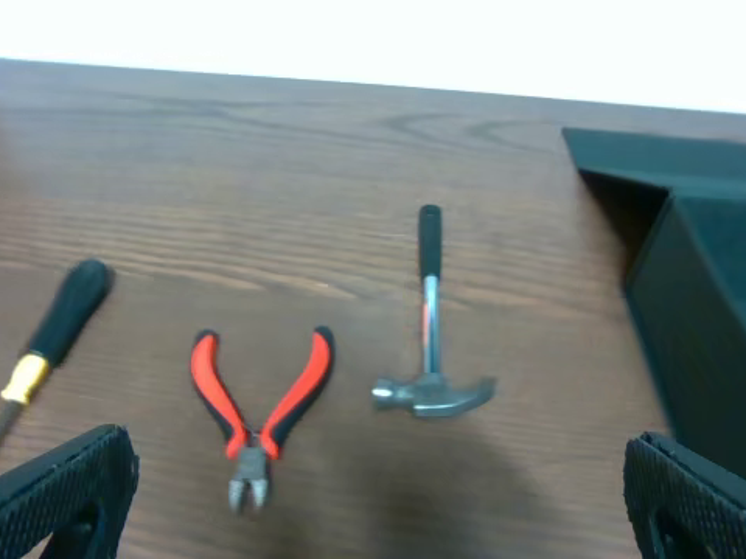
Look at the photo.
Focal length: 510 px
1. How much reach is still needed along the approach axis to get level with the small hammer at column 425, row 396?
14.0 centimetres.
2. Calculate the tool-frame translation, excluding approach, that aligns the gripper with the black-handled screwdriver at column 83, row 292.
17.9 centimetres left and 6.8 centimetres down.
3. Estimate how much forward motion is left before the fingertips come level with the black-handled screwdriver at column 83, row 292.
19.6 centimetres.
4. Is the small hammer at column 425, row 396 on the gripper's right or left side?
Right.
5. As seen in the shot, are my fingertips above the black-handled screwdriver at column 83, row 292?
No.
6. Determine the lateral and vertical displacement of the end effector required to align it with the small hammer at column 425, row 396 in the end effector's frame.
2.3 centimetres right and 9.9 centimetres down.
